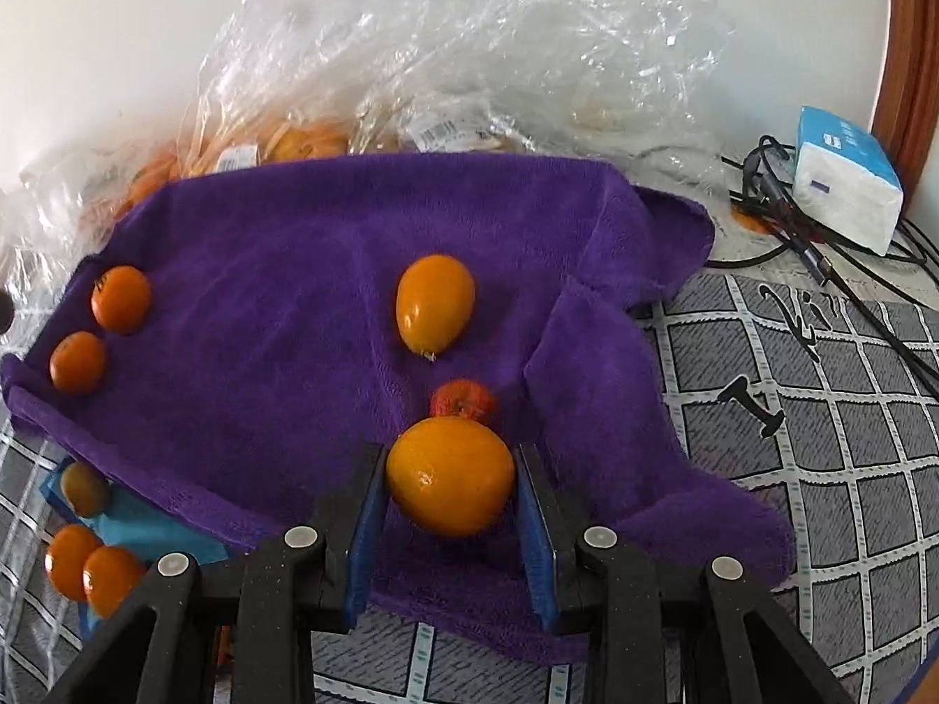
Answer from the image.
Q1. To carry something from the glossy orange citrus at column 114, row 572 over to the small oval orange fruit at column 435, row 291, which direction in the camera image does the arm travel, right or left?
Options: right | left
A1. right

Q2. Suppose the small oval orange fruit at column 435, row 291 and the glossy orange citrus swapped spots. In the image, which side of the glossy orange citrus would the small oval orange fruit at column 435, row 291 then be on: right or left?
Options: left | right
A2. left

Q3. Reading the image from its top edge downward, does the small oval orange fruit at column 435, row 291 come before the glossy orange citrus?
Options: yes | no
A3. yes

